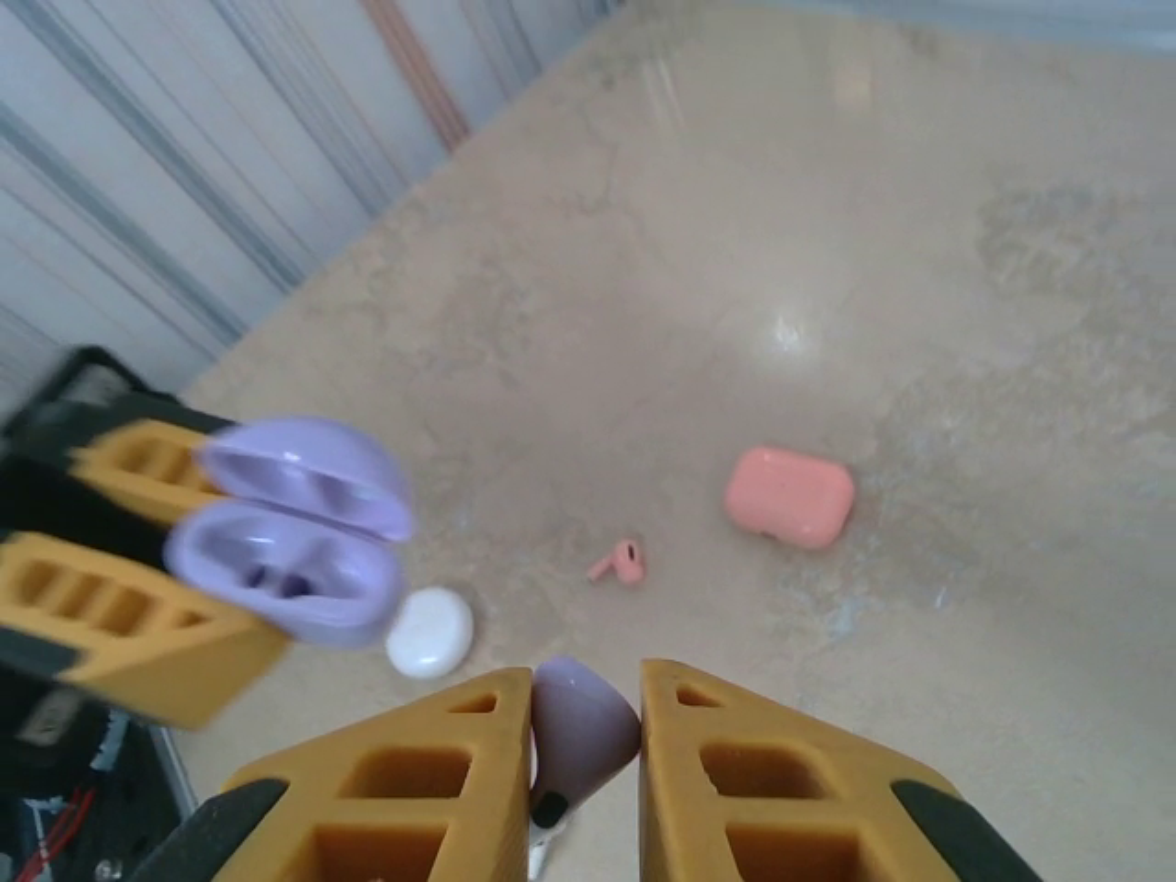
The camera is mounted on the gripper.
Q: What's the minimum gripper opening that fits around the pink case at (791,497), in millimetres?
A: 57 millimetres
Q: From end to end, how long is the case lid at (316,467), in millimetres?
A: Best guess, 44 millimetres.
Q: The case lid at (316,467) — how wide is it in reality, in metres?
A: 0.021 metres
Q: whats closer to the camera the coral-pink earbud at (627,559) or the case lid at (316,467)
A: The case lid is nearer.
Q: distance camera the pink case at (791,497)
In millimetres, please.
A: Around 347 millimetres.
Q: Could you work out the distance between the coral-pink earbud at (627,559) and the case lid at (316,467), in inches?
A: 9.6 inches or so.
